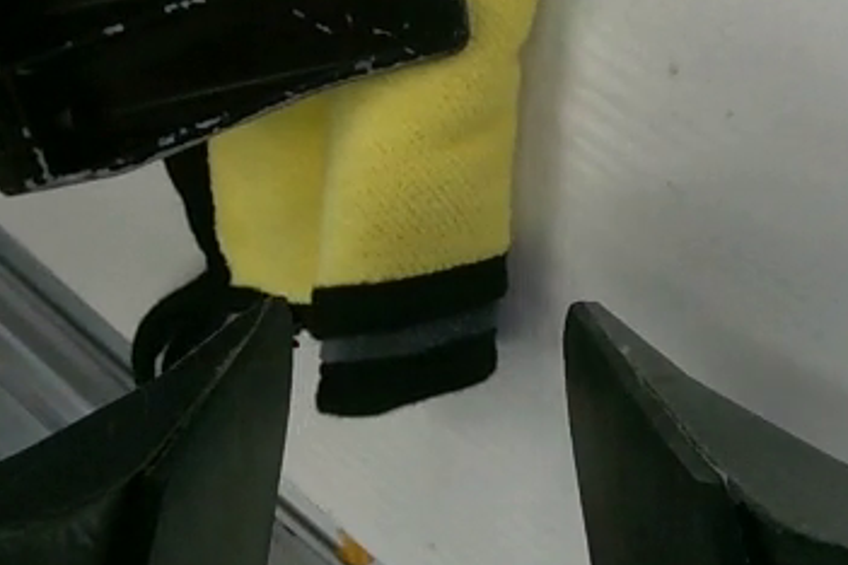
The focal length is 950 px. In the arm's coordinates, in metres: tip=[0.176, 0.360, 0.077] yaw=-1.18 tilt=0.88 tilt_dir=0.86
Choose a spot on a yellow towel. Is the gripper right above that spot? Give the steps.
Yellow towel: at (363, 196)
Going straight down, the gripper lands at: (572, 262)
Offset right in the image ≈ -0.030 m
Offset up in the image ≈ 0.016 m
Image right, in the arm's axes = (cos(yaw), sin(yaw)) = (cos(-1.18), sin(-1.18)) = (0.381, -0.925)
Image up, in the arm's axes = (-sin(yaw), cos(yaw)) = (0.925, 0.381)
Move = offset right × image right + offset up × image up = -0.030 × (0.381, -0.925) + 0.016 × (0.925, 0.381) = (0.003, 0.034) m
New position = tip + move = (0.176, 0.360) + (0.003, 0.034) = (0.179, 0.394) m
Length of the move = √(0.003² + 0.034²) = 0.034 m
Lined up (within 0.02 m)? 0.034 ≥ 0.02, so no
